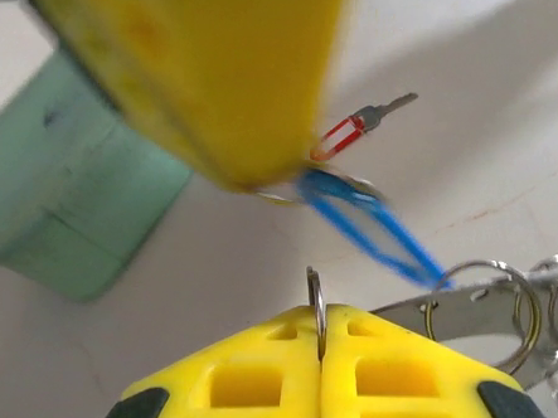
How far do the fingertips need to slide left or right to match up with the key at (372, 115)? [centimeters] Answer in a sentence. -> Seen from the wrist camera, the key at (372, 115) is offset from the fingertips by 3.9 cm to the right.
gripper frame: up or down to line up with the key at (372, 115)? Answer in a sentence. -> For pointing at the key at (372, 115), the required vertical shift in the end effector's frame is down.
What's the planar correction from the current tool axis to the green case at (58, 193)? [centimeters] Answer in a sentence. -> To center the green case at (58, 193) on the tool axis, the gripper moves 19.1 cm to the left and 11.3 cm down.
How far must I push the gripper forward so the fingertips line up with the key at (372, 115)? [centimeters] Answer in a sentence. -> The axial distance from the jaws to the key at (372, 115) is 28.3 cm.
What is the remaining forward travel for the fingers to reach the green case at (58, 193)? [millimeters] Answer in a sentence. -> The along-axis distance from the fingertips to the green case at (58, 193) works out to 239 mm.
